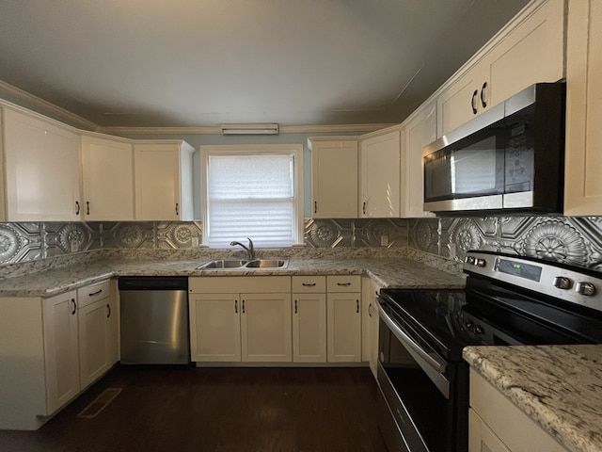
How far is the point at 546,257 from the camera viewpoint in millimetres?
1321

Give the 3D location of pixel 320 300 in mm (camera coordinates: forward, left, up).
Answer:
(2363, -171, -664)

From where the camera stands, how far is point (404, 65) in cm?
187

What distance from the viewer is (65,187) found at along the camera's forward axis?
90.1 inches

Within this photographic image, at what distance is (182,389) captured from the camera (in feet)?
7.04

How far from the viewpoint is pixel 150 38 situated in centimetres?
157

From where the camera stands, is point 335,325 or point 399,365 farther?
point 335,325

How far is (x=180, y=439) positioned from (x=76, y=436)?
669 millimetres

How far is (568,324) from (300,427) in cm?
157

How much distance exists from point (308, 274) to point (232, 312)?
0.75 m

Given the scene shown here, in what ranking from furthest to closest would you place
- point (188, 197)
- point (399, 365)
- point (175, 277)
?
point (188, 197) → point (175, 277) → point (399, 365)

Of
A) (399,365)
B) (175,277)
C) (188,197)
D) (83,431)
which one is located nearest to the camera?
(399,365)

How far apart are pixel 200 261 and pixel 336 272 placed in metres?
1.52

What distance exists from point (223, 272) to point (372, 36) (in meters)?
2.04

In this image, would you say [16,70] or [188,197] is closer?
[16,70]

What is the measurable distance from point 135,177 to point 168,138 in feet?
2.12

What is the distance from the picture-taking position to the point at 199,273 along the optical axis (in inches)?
92.8

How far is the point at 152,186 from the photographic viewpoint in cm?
271

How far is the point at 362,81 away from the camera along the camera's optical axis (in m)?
2.08

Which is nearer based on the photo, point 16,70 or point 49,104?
point 16,70

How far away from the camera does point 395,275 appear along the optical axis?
6.79 feet

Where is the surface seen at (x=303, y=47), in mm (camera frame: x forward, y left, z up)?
(1669, -15, 1118)

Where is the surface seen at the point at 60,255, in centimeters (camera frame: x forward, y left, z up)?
(253, 229, -28)
